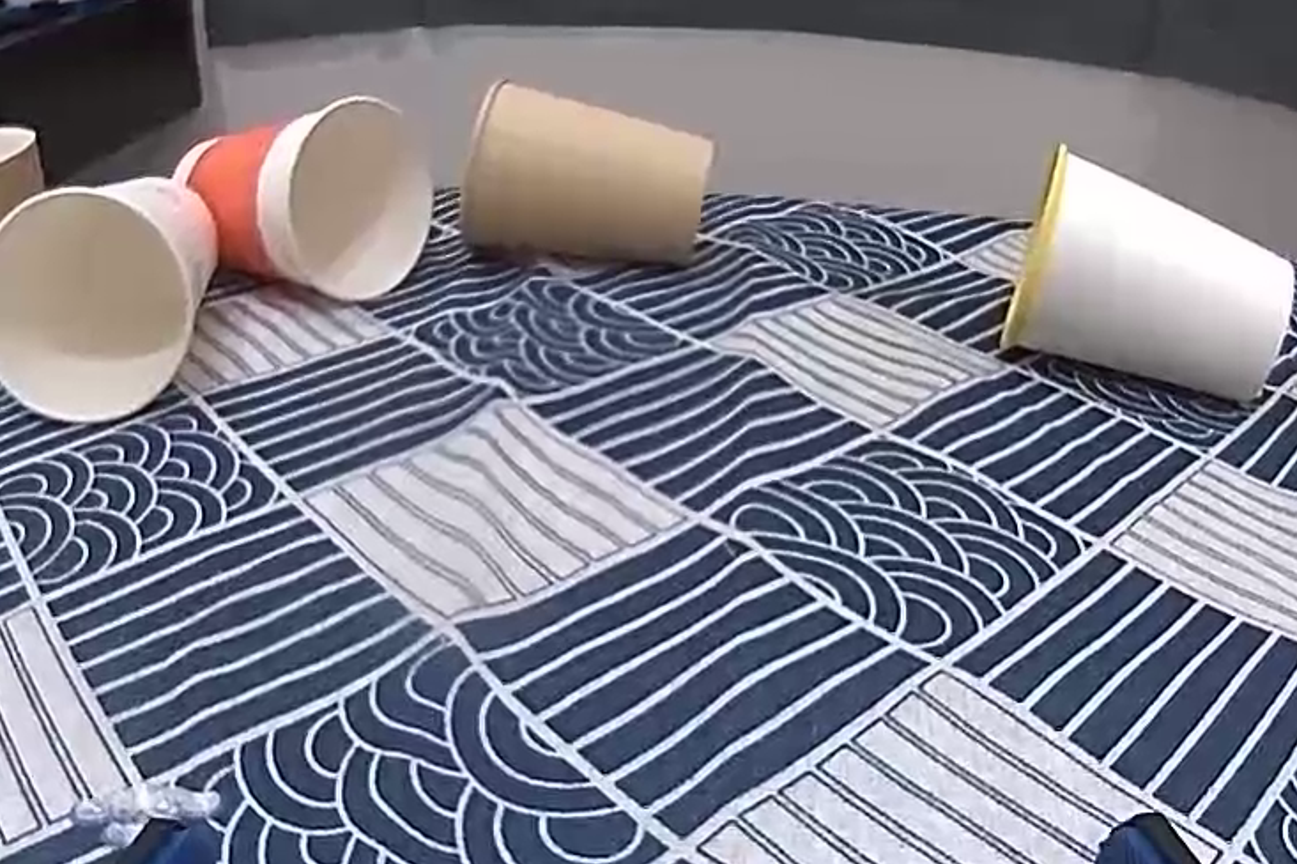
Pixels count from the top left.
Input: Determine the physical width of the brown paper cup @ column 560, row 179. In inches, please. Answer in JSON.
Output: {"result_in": 2.3}
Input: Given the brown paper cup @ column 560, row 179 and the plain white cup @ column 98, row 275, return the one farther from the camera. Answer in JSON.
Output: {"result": "brown paper cup"}
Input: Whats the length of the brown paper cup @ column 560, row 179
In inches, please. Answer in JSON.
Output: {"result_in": 3.5}
